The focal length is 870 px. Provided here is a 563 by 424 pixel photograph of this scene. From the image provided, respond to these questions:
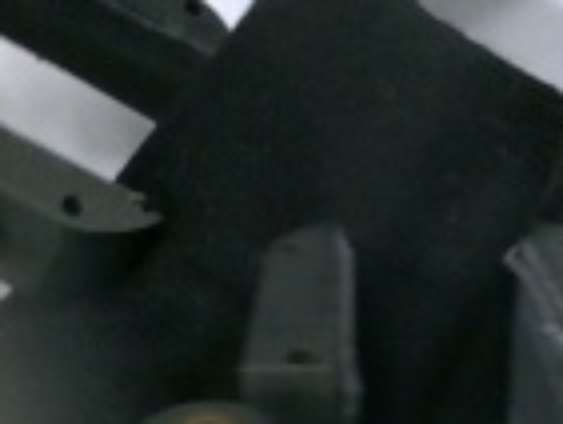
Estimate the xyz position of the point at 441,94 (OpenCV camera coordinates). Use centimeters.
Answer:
(1.9, -1.4, 10.4)

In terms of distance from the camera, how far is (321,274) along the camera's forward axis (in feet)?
0.285

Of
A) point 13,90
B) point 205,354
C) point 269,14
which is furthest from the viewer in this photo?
point 13,90

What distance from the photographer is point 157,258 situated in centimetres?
10.1

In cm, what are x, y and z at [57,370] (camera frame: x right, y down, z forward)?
(-2.4, 1.7, 9.4)

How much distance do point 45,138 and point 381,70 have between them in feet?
0.353

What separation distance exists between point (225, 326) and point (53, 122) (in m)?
0.114

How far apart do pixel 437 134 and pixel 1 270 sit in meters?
0.052

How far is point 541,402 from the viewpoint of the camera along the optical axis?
0.258ft

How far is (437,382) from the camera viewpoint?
0.294 feet

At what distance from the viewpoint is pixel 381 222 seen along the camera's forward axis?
0.097 meters

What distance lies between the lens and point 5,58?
0.217 meters

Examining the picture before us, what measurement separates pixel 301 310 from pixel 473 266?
0.023 metres

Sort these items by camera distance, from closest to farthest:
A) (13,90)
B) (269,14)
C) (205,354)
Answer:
(205,354) → (269,14) → (13,90)

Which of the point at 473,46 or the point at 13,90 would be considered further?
the point at 13,90

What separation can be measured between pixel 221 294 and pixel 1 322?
0.025m

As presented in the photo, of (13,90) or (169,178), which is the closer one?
(169,178)

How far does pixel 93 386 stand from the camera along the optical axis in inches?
3.65

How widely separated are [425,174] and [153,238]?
0.032m

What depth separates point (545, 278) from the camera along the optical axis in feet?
0.274

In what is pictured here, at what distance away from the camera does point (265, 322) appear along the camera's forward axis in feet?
0.258

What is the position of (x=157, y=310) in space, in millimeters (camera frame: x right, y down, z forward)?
(-13, 11, 97)

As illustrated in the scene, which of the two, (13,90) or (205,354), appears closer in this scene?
(205,354)
